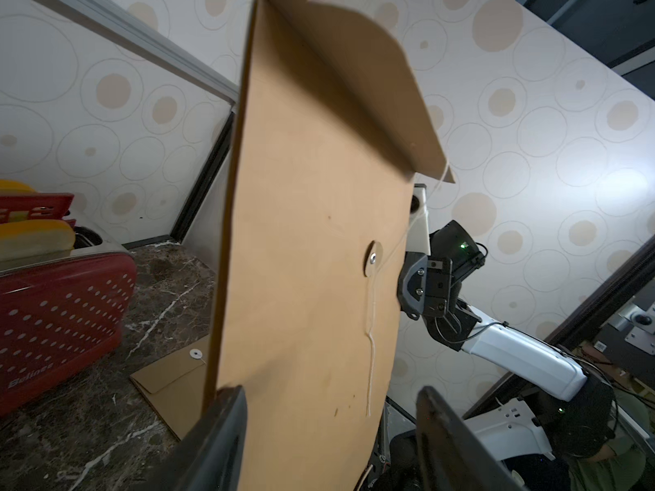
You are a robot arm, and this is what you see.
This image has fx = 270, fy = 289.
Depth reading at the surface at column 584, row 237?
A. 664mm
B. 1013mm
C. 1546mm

A

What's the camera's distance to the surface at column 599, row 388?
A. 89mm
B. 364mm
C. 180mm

B

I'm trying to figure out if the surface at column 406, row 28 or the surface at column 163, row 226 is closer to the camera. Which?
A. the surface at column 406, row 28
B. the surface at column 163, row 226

A

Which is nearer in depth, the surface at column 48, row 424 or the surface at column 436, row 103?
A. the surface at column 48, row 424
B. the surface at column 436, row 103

A

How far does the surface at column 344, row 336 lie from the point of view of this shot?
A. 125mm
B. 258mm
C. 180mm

C

